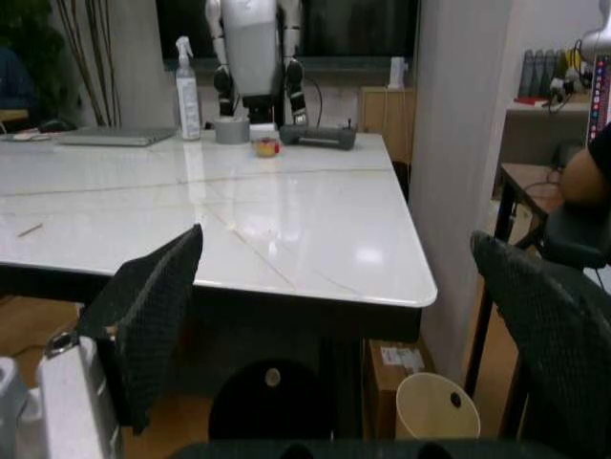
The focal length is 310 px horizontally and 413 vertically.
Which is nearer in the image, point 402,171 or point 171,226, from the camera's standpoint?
point 171,226

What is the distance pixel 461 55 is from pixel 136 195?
862mm

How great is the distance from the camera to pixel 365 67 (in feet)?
7.557

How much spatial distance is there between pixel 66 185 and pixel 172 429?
80.9 centimetres

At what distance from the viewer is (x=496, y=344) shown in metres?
1.522

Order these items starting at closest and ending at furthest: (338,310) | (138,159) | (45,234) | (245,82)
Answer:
(338,310) < (45,234) < (138,159) < (245,82)

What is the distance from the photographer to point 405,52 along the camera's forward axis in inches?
87.94

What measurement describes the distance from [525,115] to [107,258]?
2.836 metres

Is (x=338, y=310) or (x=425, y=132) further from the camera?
(x=425, y=132)

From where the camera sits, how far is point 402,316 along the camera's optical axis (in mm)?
305

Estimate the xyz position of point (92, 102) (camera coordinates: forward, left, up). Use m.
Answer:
(2.576, 1.769, 0.808)

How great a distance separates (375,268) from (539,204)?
0.596 metres

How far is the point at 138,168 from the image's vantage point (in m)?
0.682

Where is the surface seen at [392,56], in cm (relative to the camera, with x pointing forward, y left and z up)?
(225.7, -66.3, 95.7)

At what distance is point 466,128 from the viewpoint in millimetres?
830

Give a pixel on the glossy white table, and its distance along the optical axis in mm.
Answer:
[286,229], 424 mm

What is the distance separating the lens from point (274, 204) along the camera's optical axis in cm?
50.4

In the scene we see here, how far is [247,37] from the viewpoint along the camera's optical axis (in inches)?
42.01
